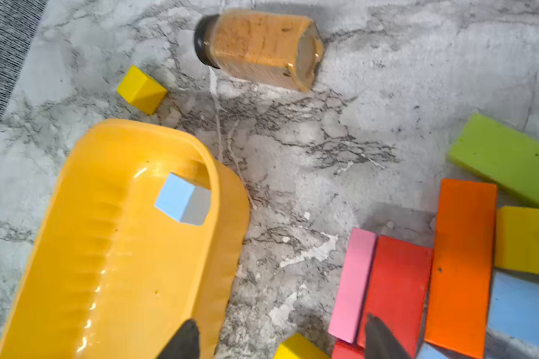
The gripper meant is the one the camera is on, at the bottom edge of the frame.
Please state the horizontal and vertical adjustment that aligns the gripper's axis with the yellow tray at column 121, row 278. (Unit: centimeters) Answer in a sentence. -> It's 15.6 cm left and 13.4 cm down in the gripper's frame.
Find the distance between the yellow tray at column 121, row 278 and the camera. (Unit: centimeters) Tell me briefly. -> Looks like 29.2 cm.
